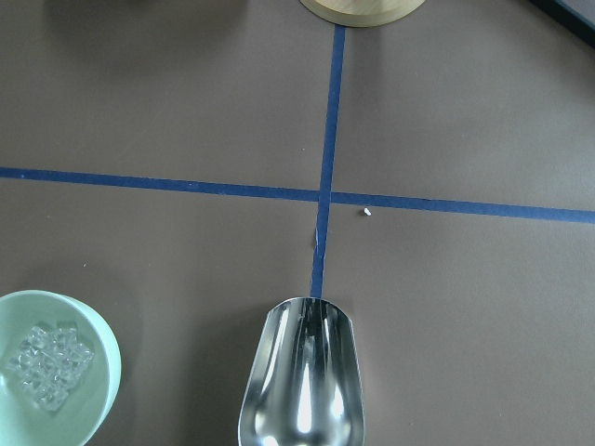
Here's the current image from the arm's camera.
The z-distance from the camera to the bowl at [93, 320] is 35 cm.
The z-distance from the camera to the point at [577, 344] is 36 cm.
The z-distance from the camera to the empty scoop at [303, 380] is 35 cm.
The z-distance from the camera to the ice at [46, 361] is 38 cm.
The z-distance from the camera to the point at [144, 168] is 40 cm.
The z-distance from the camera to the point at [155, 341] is 39 cm.
